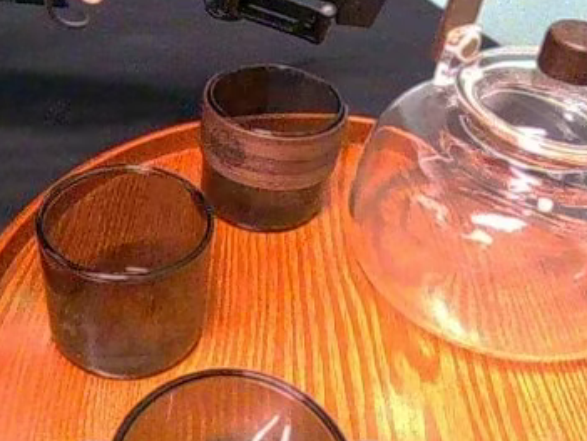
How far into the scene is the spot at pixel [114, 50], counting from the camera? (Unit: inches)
approximately 19.1 inches
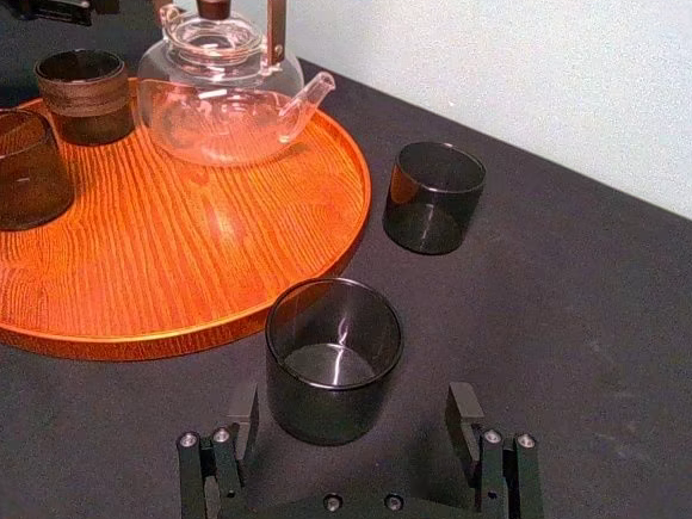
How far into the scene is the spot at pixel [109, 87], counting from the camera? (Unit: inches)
approximately 14.9 inches
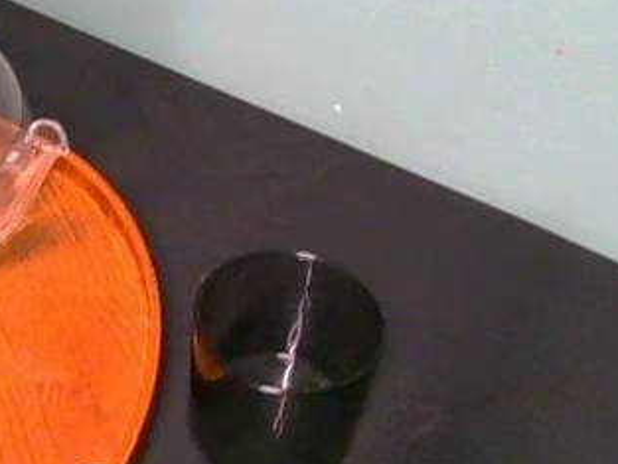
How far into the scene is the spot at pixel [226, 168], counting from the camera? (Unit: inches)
approximately 16.5 inches
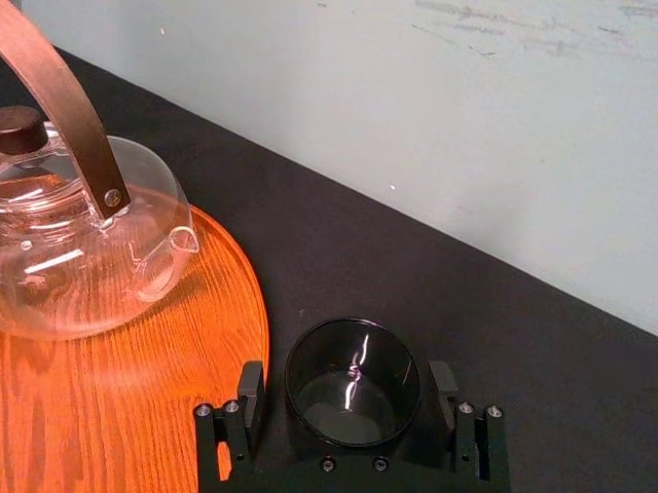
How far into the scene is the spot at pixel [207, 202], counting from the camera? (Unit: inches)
approximately 14.3 inches
